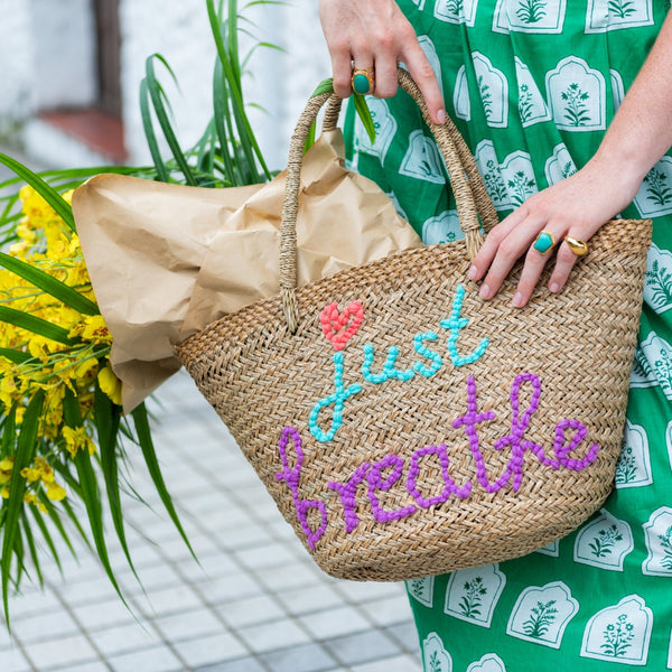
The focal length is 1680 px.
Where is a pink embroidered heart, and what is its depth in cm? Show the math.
Location: (341, 323)
Edges: (328, 338), (358, 301)
Apparent size = √((358 - 328)² + (338 - 301)²) = 48 px
Physical size ≈ 4.5 cm
Distance = focal length × physical size / apparent size = 1680 × 4.5 / 48 = 157.5 cm
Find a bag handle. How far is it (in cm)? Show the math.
Location: (453, 160)
Edges: (282, 216), (473, 158)
Apparent size = √((473 - 282)² + (216 - 158)²) = 200 px
Physical size ≈ 19.1 cm
Distance = focal length × physical size / apparent size = 1680 × 19.1 / 200 = 160.4 cm
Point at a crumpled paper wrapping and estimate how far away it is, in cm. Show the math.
Location: (217, 251)
Edges: (96, 291), (385, 197)
Apparent size = √((385 - 96)² + (291 - 197)²) = 304 px
Physical size ≈ 29.5 cm
Distance = focal length × physical size / apparent size = 1680 × 29.5 / 304 = 163.0 cm
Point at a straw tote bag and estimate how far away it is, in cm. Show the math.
Location: (427, 394)
Edges: (221, 417), (628, 367)
Apparent size = √((628 - 221)² + (417 - 367)²) = 410 px
Physical size ≈ 38.6 cm
Distance = focal length × physical size / apparent size = 1680 × 38.6 / 410 = 158.2 cm
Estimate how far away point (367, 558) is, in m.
1.587
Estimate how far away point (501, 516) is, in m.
1.557
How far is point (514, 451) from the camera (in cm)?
156.3
